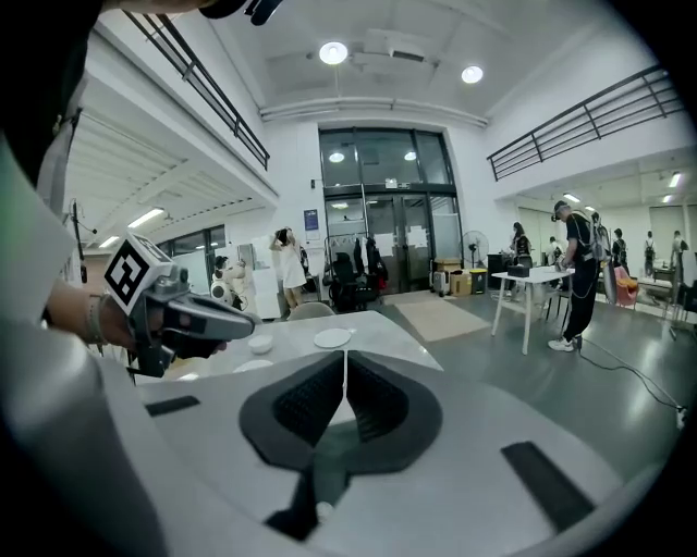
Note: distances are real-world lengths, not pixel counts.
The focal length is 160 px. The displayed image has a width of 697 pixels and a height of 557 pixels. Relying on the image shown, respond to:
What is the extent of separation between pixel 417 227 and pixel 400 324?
105.74 inches

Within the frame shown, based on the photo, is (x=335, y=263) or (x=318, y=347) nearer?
(x=318, y=347)

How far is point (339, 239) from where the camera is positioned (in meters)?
3.658

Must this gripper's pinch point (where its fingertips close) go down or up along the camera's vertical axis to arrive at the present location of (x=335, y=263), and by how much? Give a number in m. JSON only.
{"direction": "up", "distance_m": 0.181}

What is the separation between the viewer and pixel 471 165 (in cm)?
341.6

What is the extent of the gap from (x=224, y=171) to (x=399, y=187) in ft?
12.103

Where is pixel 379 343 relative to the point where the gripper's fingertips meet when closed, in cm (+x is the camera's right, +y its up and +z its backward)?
(12.9, -22.6, -49.2)

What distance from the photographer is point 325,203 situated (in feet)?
12.129

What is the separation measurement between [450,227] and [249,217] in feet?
16.692

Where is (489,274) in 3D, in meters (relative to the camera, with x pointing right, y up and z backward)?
(3.377, -0.080, -3.195)

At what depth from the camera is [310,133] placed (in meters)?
3.306

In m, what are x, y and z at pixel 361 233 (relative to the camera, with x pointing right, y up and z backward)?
(0.299, 0.875, -3.689)

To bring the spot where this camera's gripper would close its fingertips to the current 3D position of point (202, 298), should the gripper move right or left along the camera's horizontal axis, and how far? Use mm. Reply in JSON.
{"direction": "left", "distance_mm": 188}

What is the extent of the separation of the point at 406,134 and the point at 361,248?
370.2cm

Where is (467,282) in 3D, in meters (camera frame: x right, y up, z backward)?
(2.611, -0.239, -3.105)

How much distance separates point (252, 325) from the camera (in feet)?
0.580

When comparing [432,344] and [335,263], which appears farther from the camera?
[335,263]

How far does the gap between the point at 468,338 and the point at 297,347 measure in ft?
6.533

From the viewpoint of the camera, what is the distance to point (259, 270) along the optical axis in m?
3.080

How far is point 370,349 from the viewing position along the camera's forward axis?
0.560 meters

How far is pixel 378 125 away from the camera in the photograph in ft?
11.414

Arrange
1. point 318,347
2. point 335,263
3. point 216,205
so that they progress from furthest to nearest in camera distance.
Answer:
point 216,205 > point 335,263 > point 318,347

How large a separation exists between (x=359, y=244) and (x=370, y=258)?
0.419m

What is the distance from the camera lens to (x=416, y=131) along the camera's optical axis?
367.7 centimetres

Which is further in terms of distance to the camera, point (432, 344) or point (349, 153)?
point (349, 153)

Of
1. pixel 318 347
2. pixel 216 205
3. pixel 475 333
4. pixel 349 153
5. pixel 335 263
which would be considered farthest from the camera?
pixel 349 153

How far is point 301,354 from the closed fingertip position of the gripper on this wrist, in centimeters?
56.2
